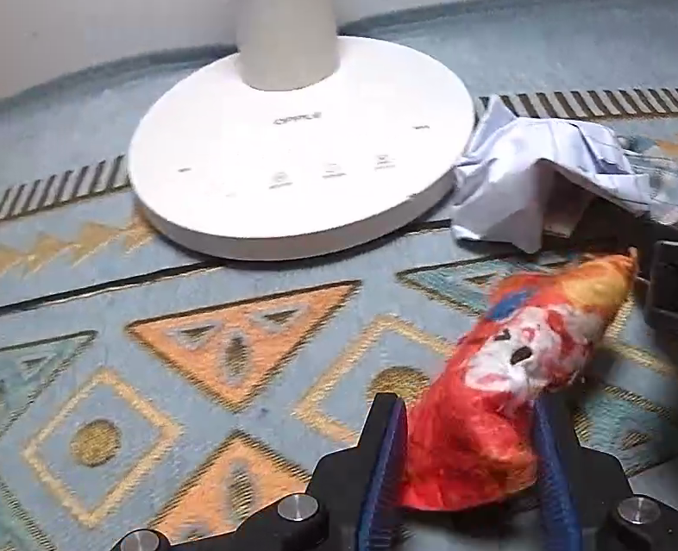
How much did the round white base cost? I can't tell its price from the photo.
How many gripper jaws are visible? There are two gripper jaws.
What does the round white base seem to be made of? Smooth plastic
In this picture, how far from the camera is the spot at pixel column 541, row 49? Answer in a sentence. It's roughly 288 mm from the lens.
